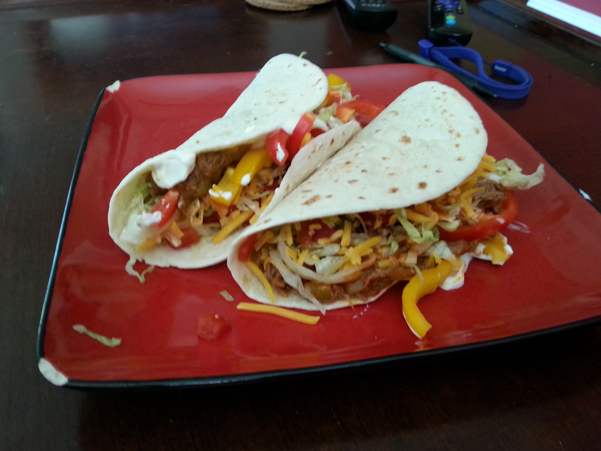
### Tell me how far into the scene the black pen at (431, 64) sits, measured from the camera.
16.6 inches

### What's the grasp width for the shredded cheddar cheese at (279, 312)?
0.2 inches

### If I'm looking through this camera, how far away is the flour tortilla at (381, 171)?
10.2 inches

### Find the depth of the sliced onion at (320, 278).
10.0 inches

